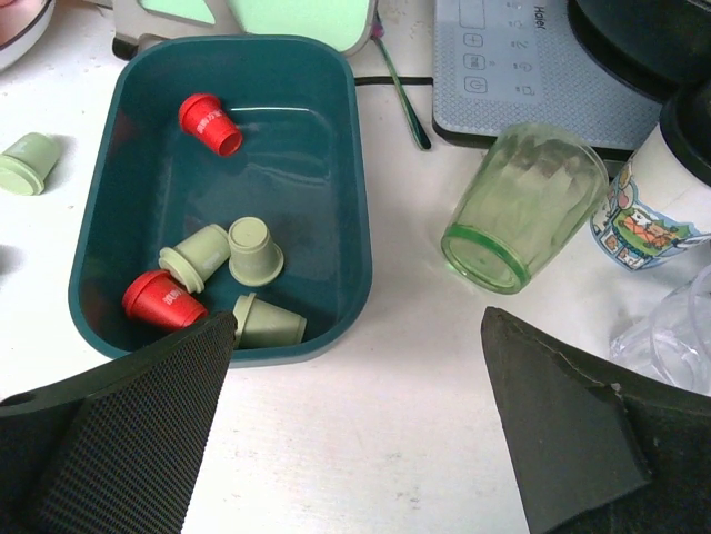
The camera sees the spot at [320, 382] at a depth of 28.0 cm.
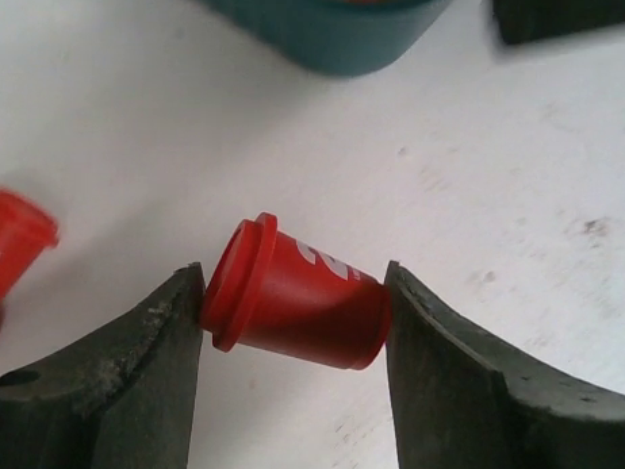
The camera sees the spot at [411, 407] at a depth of 11.1 cm.
